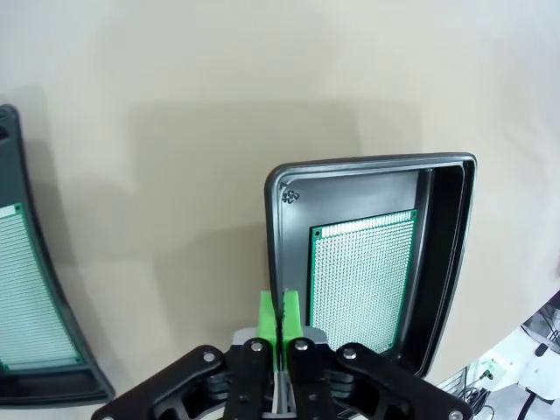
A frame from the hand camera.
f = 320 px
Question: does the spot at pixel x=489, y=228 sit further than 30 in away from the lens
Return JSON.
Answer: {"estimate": false}

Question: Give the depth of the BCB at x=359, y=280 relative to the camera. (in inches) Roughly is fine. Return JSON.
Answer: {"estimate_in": 7}

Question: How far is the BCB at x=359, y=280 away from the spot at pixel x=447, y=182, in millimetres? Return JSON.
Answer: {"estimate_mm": 77}

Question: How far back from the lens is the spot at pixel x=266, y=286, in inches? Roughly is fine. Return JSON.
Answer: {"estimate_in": 9}

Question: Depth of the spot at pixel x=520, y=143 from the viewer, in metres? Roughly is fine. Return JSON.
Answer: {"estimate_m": 0.29}

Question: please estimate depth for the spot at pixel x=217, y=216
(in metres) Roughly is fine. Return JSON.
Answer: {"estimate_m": 0.20}

